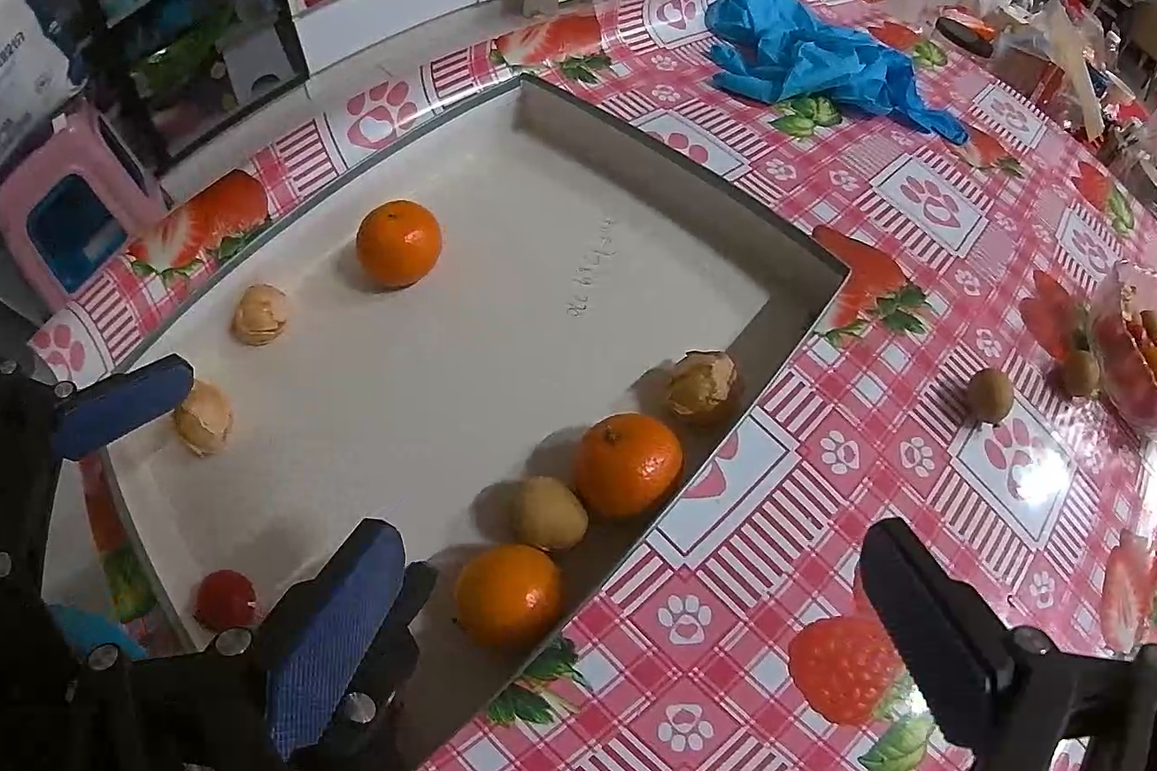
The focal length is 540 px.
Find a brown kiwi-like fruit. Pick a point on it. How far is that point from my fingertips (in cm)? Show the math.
Where the fingertips would meet: pixel (634, 519), depth ≈ 12.9 cm
Brown kiwi-like fruit: pixel (549, 514), depth ≈ 16.9 cm
Forward = object depth − fingertip depth = 16.9 − 12.9 = 4.0 cm
Right of the fingertips ≈ -2.7 cm
Down from the fingertips ≈ 1.0 cm
Total distance = √(forward² + right² + down²) = √(4.0² + (-2.7)² + 1.0²) = 4.9 cm
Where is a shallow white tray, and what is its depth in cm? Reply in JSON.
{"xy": [669, 181], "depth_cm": 25.7}
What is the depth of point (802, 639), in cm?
17.8
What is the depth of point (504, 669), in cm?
16.4
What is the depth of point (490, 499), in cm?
19.2
